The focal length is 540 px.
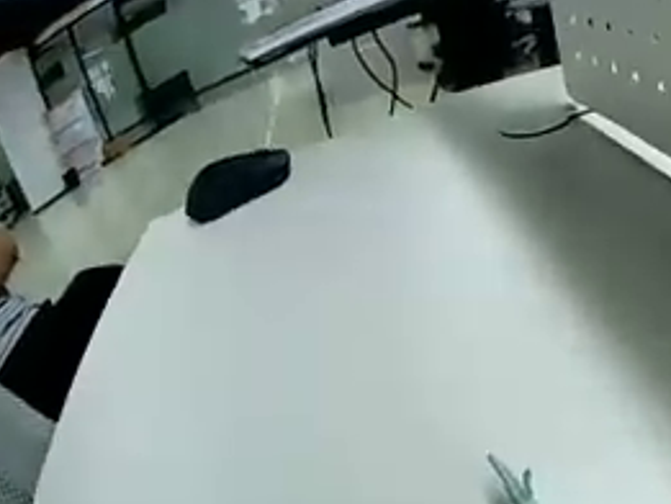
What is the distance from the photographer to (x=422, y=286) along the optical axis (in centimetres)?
24.3

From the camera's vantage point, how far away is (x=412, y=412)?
18.0 centimetres

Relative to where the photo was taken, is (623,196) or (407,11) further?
(407,11)

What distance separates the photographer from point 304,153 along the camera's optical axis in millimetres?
510

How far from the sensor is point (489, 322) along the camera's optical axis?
0.664 feet

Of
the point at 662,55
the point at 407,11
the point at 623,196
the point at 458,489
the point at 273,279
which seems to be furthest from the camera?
the point at 407,11

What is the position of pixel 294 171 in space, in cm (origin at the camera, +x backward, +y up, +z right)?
(-47.6, 7.0, -3.9)

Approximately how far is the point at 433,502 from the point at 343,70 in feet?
14.435

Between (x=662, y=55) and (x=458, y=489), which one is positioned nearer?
(x=458, y=489)

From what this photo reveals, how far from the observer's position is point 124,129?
6475 mm

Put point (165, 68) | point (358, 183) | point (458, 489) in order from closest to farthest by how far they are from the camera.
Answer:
point (458, 489) → point (358, 183) → point (165, 68)

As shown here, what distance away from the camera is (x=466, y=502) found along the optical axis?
0.460 ft

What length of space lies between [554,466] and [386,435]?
0.059 m

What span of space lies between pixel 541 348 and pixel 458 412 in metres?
0.038

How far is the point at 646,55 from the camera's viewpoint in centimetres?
22.4

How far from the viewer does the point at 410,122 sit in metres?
0.477

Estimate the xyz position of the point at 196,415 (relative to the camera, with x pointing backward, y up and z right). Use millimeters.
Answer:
(-234, -69, -67)

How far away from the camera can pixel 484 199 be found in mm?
291

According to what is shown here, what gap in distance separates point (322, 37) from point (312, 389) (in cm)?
44.3

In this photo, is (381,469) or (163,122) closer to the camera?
(381,469)

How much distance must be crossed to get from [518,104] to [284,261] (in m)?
0.233

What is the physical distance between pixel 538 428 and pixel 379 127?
0.383 metres

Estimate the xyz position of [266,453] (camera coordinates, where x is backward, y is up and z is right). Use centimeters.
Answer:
(-19.5, -7.3, -3.0)
